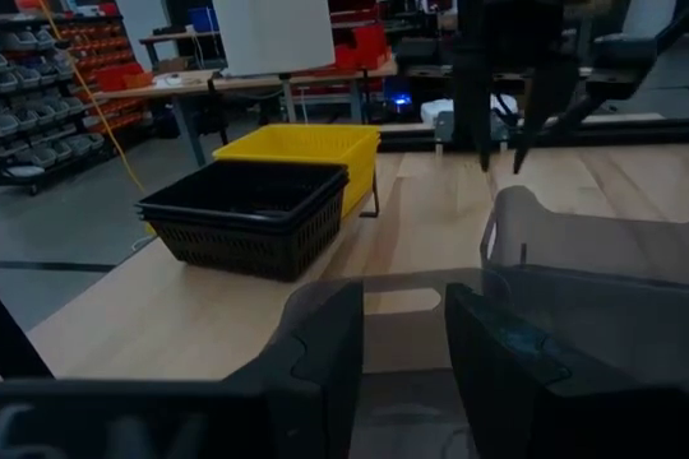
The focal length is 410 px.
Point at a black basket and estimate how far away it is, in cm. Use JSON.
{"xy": [245, 218], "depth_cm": 31.0}
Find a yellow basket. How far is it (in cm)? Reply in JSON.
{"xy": [329, 144], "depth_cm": 50.0}
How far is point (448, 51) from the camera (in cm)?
32.9
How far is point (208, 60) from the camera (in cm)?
433.9
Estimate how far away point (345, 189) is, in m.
0.412
